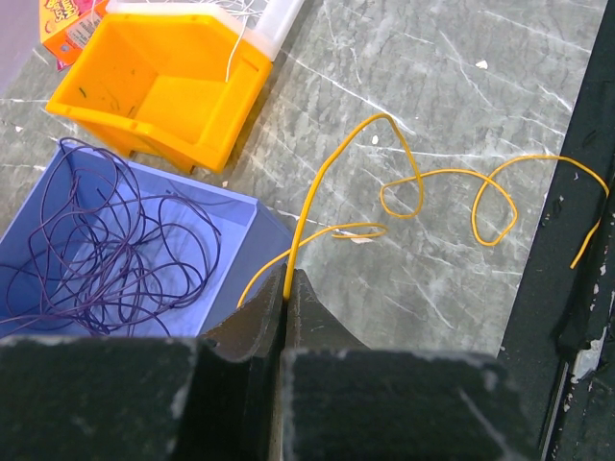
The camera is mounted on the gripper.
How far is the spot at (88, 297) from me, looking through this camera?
about 348 mm
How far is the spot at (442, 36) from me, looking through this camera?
about 332 mm
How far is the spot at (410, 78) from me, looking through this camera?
about 327 mm
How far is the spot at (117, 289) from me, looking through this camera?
about 345 mm
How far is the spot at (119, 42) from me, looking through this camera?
about 389 mm
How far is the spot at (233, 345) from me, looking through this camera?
about 75 mm
